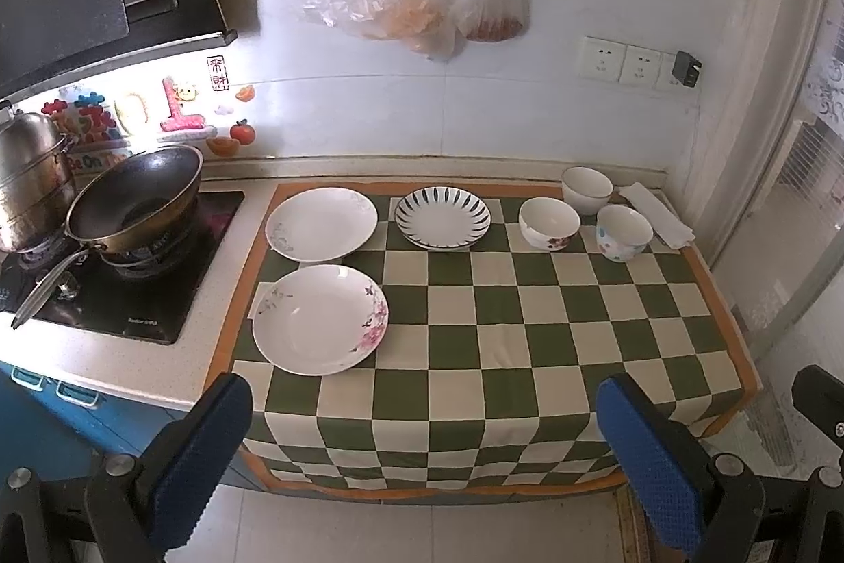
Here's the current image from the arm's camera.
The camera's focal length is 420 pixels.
The camera depth at the white bowl at pixel (586, 190) is 86.2 cm.
Between the wok and the green checked cloth at pixel (489, 335), the object deeper in the scene is the wok.
The dotted bowl at pixel (623, 233) appears at a camera distance of 76.8 cm.
The span of the flowered bowl at pixel (548, 222) from edge to edge is 11.6 cm.
The real-world width of the black-striped plate at pixel (442, 217) is close to 18.6 cm.
The distance between the lens and the plain white plate at pixel (321, 224) is 79.2 cm.
